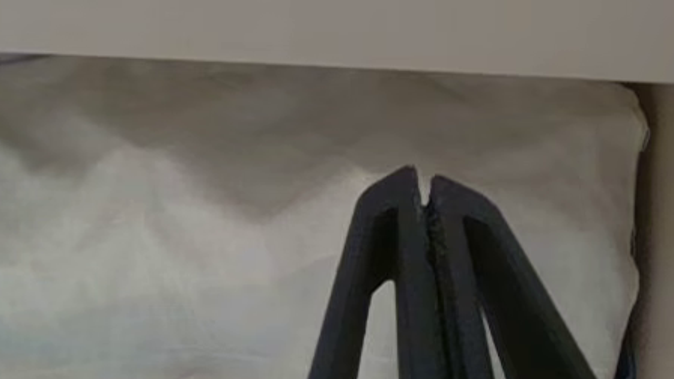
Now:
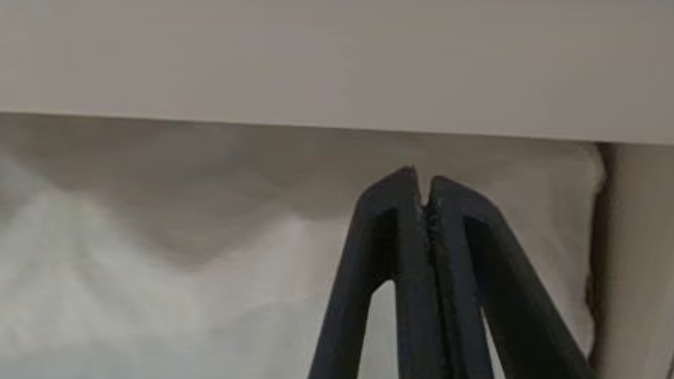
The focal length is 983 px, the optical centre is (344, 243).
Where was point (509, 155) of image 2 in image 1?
[559, 114]
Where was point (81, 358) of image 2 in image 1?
[149, 310]
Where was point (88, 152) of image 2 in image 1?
[157, 112]
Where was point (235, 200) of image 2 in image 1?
[300, 157]
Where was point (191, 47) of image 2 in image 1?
out of view
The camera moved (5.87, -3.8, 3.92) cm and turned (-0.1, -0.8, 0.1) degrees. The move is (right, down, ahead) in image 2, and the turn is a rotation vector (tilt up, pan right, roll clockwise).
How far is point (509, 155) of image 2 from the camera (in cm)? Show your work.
Same point in image 1: (559, 114)
Lens distortion: small
Corrected for the turn = (559, 114) rotated by (0.1, 0.8, -0.1) degrees = (573, 111)
Disparity in x = 573 - 509 = 64 px
Pixels from centre = 573 - 344 = 229 px
Depth = (focal length * move right - pixels from centre * move ahead) / disparity = (983 * 5.87 - 229 * 3.92) / 64 = (5770.21 - 897.68) / 64 = 4872.53 / 64 = 76.1 cm
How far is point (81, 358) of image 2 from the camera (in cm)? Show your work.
Same point in image 1: (149, 310)
Lens distortion: small
Corrected for the turn = (149, 310) rotated by (0.1, 0.8, -0.1) degrees = (163, 308)
Disparity in x = 163 - 81 = 82 px
Pixels from centre = 163 - 344 = -181 px
Depth = (focal length * move right - pixels from centre * move ahead) / disparity = (983 * 5.87 - (-181) * 3.92) / 82 = (5770.21 - (-709.52)) / 82 = 6479.73 / 82 = 79.0 cm
